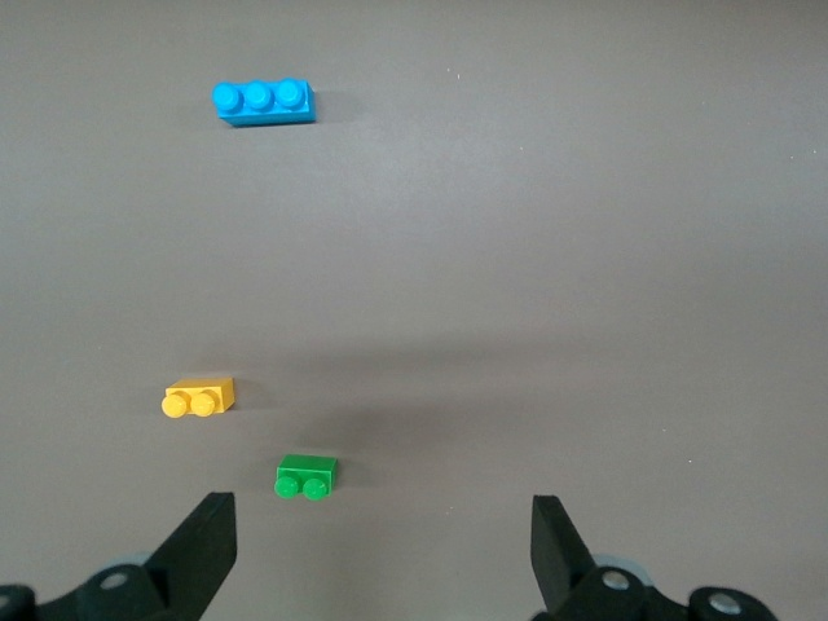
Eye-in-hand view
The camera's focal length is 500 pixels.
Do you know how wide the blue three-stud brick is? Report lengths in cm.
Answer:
4.3
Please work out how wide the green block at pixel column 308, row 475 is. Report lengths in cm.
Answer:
6.5
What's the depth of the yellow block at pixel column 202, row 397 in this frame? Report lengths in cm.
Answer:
54.7
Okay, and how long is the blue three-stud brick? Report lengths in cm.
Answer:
9.7
